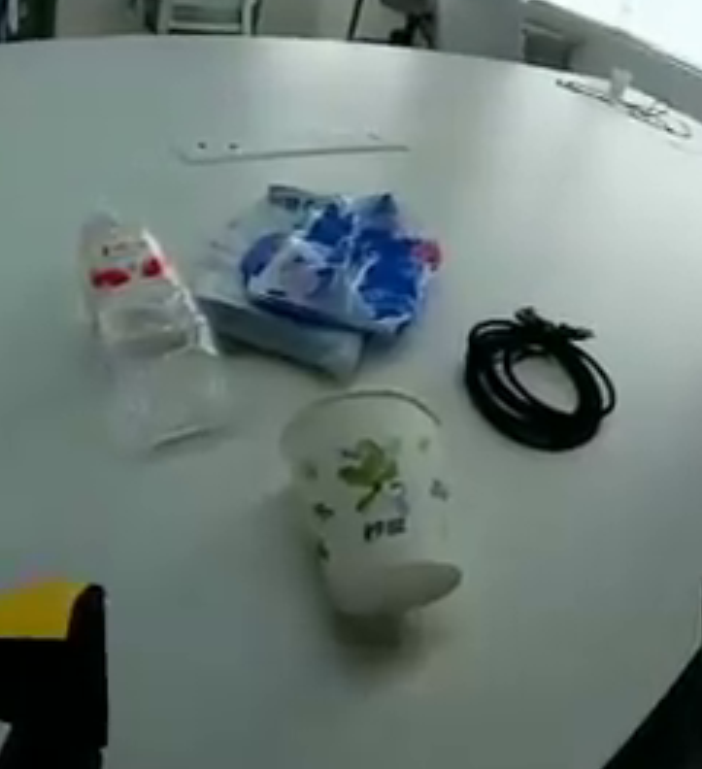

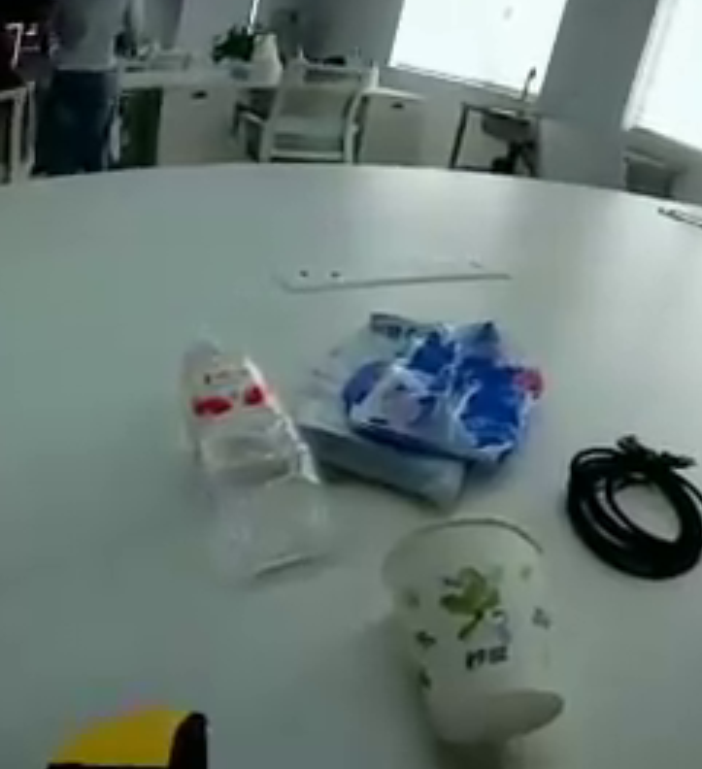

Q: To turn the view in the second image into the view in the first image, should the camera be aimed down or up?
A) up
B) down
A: B
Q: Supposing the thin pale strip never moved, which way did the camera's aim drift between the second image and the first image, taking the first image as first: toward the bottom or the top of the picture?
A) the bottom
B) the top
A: B
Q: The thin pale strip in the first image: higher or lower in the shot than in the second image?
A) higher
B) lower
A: A
